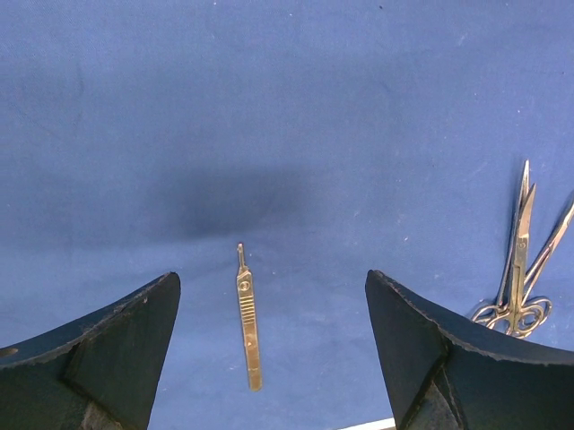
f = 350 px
is the camera less than 620 mm away from the scissors @ <518, 270>
(yes/no) Answer: yes
Can you tell how far the scalpel handle @ <248, 318> is from the camera? I need it in millimetres. A rough figure will do. Answer in a sentence. Answer: Looking through the camera, the scalpel handle @ <248, 318> is about 226 mm away.
How far away does point <508, 105> sit from the point where this was shot? I need it in millimetres. A rough figure will do. Answer in a sentence. Answer: Seen from the camera, point <508, 105> lies at a depth of 206 mm.
Please tell me the depth of point <408, 322> as seen from the camera. I need it in millimetres. A rough figure will do. Answer in a sentence. Answer: The photo places point <408, 322> at a depth of 98 mm.
Tell me how far into the scene point <382, 200> sits, measured from the camera. I need it in millimetres. A rough figure will do. Answer in a sentence. Answer: The camera depth at point <382, 200> is 212 mm.
Report the depth value at point <49, 155>. I need it in millimetres. A rough figure will do. Answer in a sentence. Answer: Point <49, 155> lies at roughly 166 mm from the camera.
Depth to point <75, 413>, please. I need it in millimetres. A rough figure will do. Answer in a sentence. Answer: The distance from the camera to point <75, 413> is 74 mm.
